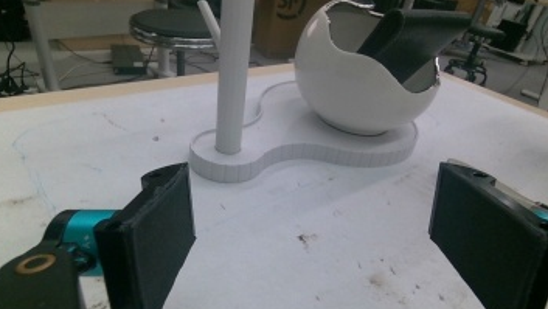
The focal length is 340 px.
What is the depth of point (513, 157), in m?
0.365
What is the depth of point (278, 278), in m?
0.189
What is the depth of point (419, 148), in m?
0.348
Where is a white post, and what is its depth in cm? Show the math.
Pixel: (228, 103)
Endpoints: (219, 72), (246, 74)
Apparent span = √((246 − 219)² + (74 − 72)²) = 27 px
Actual span ≈ 1.8 cm
Depth = focal length × actual span ÷ apparent span = 340 × 1.8 ÷ 27 = 22.7 cm
